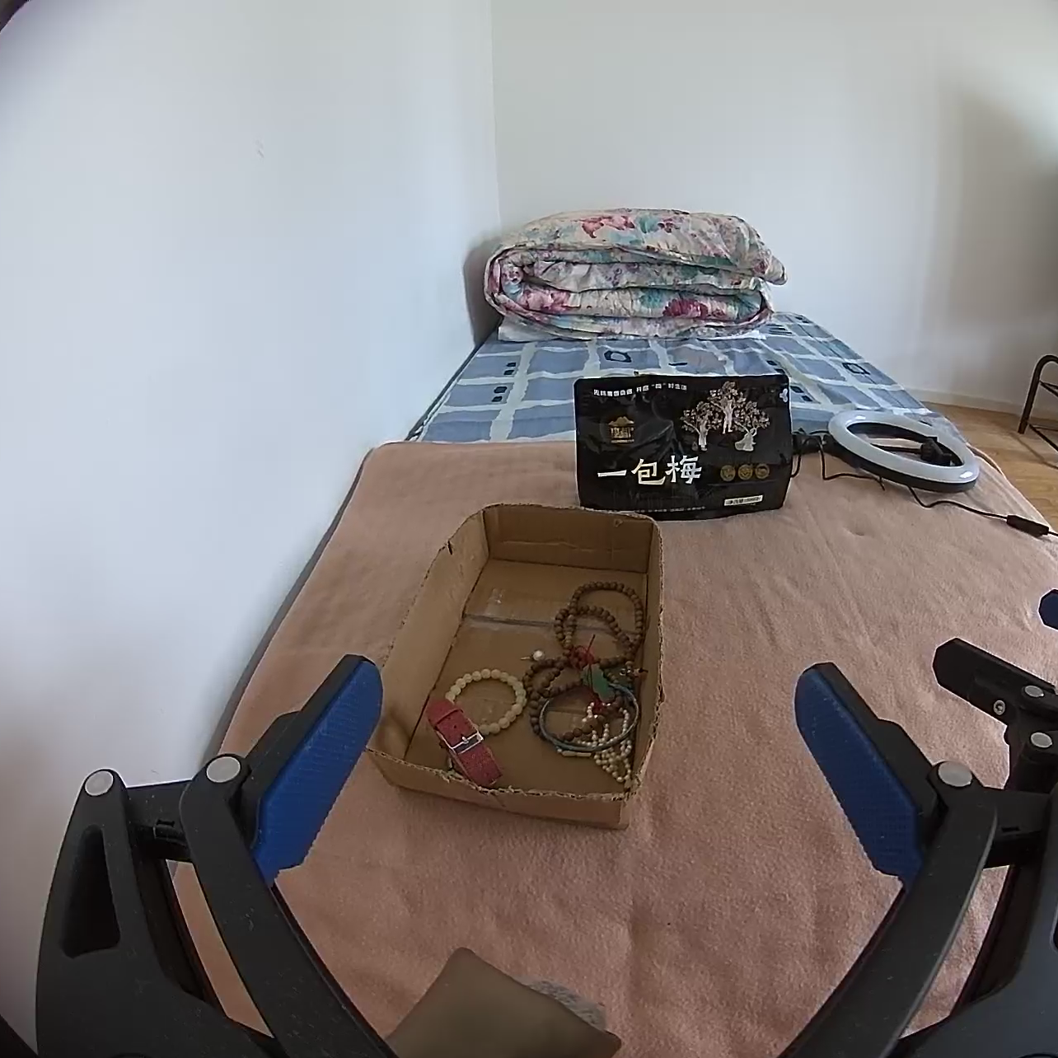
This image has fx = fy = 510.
So how far away from us is the shallow cardboard box seen at column 527, row 659 in this picture? A rough figure will do. Answer: 39 cm
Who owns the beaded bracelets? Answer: I can't tell who owns them from the photo.
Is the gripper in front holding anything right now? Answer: No, its jaws are open and empty.
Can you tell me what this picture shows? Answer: An open gripper faces a bed with a pink blanket, where a cardboard box of bracelets sits near a black packet, a ring-shaped light and a folded floral quilt.
Grasp planning: width of the black snack bag seen at column 683, row 445? A rough figure will do. Answer: 15 cm
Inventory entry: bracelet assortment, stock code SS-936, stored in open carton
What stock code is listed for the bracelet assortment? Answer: SS-936
